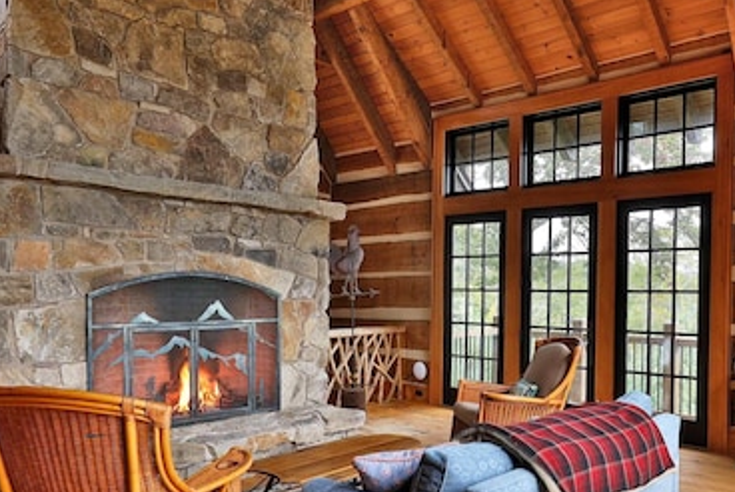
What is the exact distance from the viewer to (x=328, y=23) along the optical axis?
706 centimetres

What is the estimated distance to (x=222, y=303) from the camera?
4791 millimetres

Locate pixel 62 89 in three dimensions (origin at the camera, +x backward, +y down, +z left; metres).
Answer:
(-4.14, -0.91, 1.77)

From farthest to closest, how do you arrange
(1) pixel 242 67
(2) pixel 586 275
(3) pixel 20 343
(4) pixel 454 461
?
(2) pixel 586 275 > (1) pixel 242 67 > (3) pixel 20 343 > (4) pixel 454 461

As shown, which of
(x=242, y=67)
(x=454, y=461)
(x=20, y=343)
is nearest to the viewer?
(x=454, y=461)

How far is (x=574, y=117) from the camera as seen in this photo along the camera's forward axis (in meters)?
6.19

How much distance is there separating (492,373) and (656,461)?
13.7ft

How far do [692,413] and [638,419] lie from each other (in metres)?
3.08

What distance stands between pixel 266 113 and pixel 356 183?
3329mm

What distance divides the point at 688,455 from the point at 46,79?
16.9ft

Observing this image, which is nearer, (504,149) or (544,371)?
(544,371)

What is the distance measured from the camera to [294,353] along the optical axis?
5137 millimetres

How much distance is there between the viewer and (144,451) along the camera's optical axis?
2.10 metres

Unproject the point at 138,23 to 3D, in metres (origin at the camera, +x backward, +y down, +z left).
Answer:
(-4.49, -1.42, 1.45)

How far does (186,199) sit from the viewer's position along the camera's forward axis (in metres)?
4.54

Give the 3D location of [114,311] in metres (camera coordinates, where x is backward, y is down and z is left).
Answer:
(-4.29, 0.42, 1.58)

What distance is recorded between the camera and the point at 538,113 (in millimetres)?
6408

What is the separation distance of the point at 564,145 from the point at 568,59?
80 centimetres

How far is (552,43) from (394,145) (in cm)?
239

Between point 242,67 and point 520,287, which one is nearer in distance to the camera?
point 242,67

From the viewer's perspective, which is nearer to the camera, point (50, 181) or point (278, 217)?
point (50, 181)

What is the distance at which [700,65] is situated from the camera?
514cm

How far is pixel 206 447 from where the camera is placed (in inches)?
167
